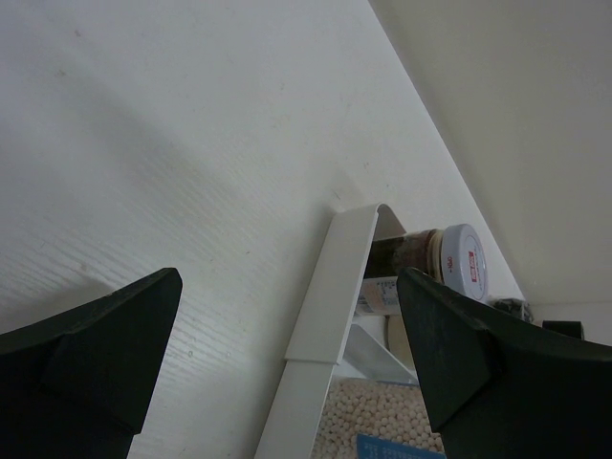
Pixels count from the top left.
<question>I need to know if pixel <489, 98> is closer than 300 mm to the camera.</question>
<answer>No.</answer>
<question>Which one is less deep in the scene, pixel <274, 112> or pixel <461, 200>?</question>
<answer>Pixel <274, 112>.</answer>
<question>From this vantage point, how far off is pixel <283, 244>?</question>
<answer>257 mm.</answer>
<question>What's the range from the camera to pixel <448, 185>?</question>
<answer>546 mm.</answer>
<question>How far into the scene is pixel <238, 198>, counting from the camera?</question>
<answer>233 mm.</answer>
